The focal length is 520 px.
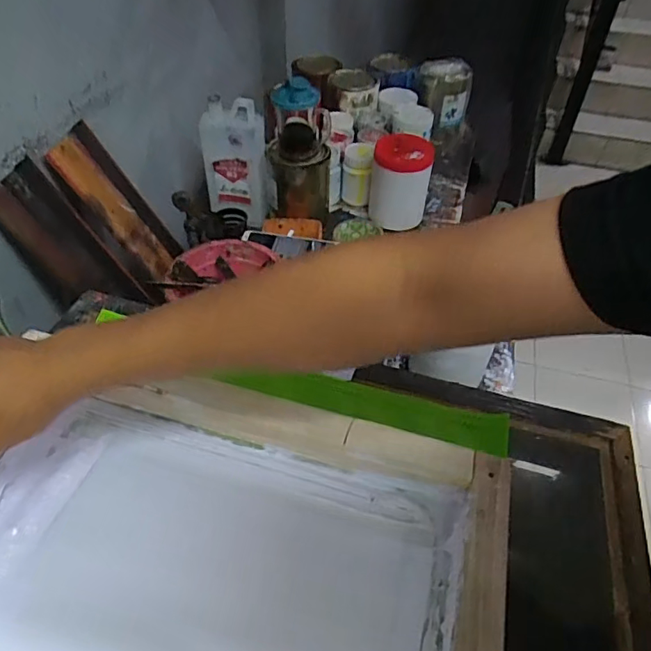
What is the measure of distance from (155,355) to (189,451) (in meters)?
0.156

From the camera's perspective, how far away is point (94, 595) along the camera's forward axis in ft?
1.264

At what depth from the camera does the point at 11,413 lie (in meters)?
0.329

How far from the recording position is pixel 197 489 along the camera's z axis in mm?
439

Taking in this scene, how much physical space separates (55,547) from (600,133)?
2471mm

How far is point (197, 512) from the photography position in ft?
1.399

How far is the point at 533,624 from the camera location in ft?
1.607

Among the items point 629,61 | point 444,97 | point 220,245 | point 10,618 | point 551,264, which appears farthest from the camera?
point 629,61

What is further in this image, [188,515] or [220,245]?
[220,245]

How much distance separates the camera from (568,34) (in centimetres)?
205.5

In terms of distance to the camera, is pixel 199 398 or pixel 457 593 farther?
pixel 199 398

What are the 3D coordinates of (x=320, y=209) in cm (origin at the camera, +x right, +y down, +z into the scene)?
(-0.8, -20.5, 92.3)

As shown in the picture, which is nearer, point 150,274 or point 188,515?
point 188,515

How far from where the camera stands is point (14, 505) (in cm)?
42.0

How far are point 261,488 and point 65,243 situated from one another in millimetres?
390

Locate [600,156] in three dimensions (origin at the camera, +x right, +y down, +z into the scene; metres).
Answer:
(1.171, -0.718, 2.228)

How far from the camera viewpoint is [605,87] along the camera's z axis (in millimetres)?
2175

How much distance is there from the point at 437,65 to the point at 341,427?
84.7 cm

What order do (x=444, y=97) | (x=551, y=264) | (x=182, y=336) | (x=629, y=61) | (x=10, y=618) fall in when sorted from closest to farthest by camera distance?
(x=551, y=264), (x=182, y=336), (x=10, y=618), (x=444, y=97), (x=629, y=61)

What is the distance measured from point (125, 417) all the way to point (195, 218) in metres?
0.345

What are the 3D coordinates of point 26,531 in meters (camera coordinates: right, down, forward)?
(-0.234, 0.161, 0.409)

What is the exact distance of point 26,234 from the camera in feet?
1.935

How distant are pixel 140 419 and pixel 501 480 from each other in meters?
0.318
